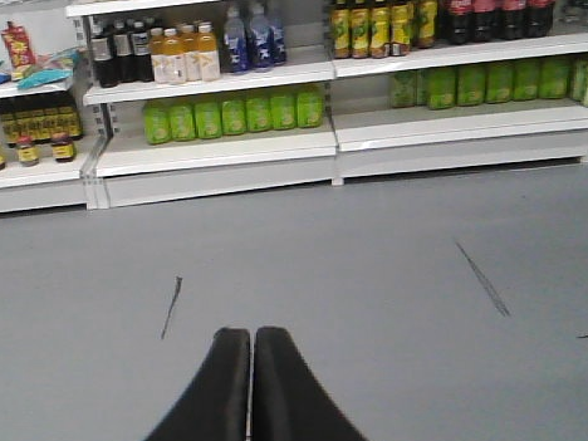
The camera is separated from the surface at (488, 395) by 1.37 m.
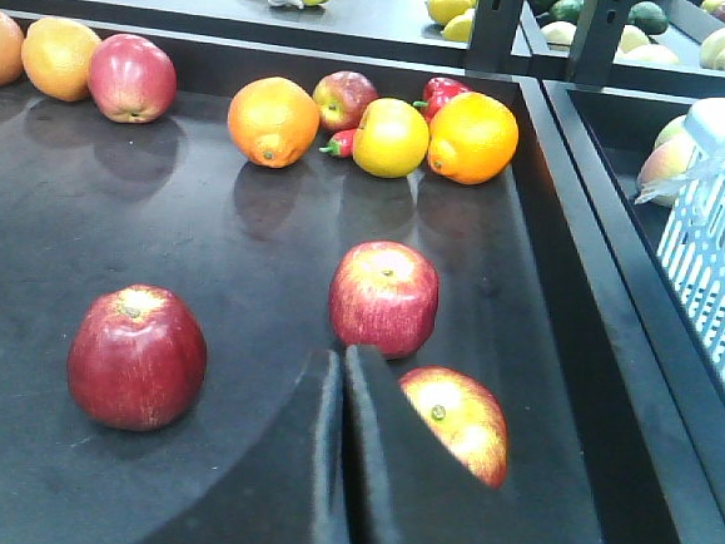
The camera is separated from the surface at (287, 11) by 1.15 m.
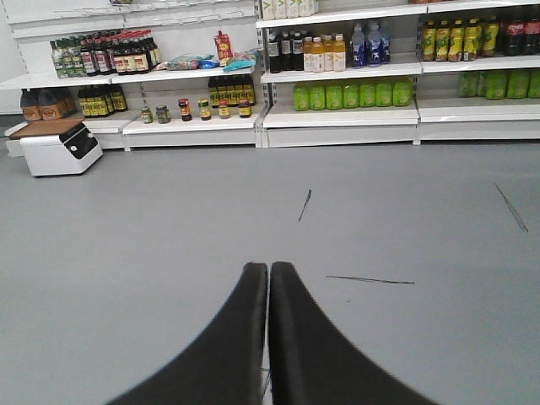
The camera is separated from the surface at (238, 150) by 2.62 m.
